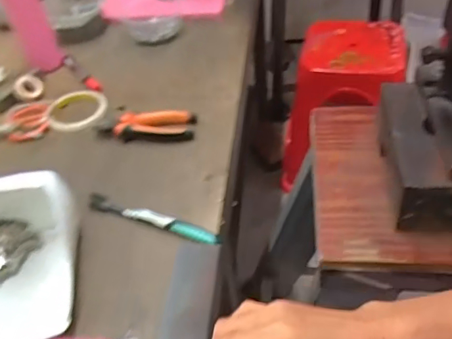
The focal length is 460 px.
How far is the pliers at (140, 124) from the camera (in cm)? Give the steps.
Opposite edges: (98, 125), (195, 123)
Physical size across the line of sight ≈ 14.4 cm
Size in the image = √((195 − 98)² + (125 − 123)²) = 97 px
Depth = focal length × physical size / size in the image = 460 × 14.4 / 97 = 68.3 cm
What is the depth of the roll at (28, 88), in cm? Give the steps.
Opposite edges: (12, 87), (44, 87)
Physical size across the line of sight ≈ 5.4 cm
Size in the image = 44 − 12 = 32 px
Depth = focal length × physical size / size in the image = 460 × 5.4 / 32 = 77.6 cm
